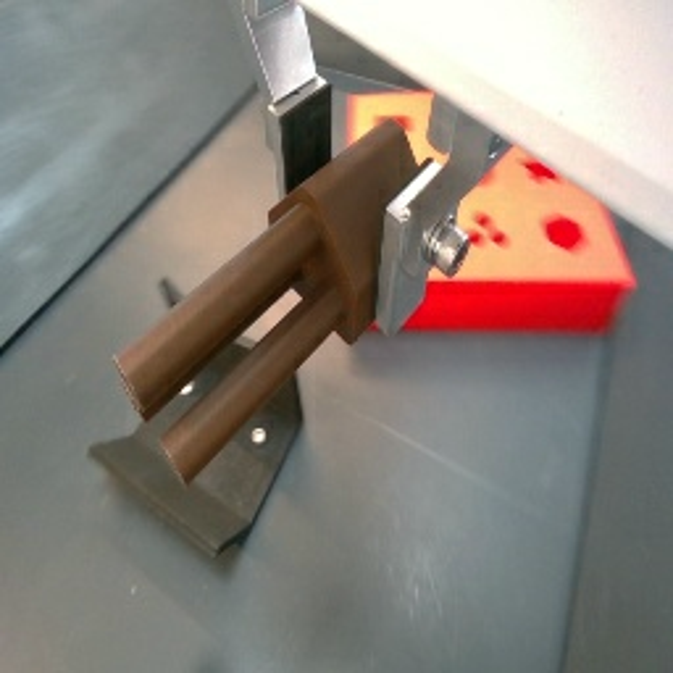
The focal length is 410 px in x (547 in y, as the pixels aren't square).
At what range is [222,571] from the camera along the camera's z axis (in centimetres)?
28.4

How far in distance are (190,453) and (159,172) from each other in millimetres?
466

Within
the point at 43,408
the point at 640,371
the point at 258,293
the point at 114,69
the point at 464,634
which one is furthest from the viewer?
the point at 114,69

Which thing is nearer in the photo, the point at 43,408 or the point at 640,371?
the point at 640,371

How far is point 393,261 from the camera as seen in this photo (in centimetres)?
11.3

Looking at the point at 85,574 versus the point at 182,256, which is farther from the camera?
the point at 182,256

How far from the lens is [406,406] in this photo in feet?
1.107

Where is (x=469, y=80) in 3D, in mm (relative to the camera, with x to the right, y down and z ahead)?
(23, -32, 68)

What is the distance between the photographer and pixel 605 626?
0.234 metres

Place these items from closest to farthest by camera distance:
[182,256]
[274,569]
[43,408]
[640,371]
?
[274,569], [640,371], [43,408], [182,256]

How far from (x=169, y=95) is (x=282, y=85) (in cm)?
47.4

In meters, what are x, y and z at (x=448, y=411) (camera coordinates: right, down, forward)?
(0.097, 0.046, 0.333)

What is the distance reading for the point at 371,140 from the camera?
0.125m

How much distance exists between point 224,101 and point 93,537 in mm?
447

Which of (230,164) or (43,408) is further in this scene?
(230,164)

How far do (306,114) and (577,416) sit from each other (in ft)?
0.983

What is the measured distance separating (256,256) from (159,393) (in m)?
0.036

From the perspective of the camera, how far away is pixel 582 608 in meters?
0.250

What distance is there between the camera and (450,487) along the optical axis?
303 millimetres

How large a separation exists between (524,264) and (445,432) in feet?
0.406

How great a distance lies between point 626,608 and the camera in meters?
0.232

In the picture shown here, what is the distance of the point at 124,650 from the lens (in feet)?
0.868

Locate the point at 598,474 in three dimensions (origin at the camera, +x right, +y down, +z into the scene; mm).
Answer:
(193, 74, 291)
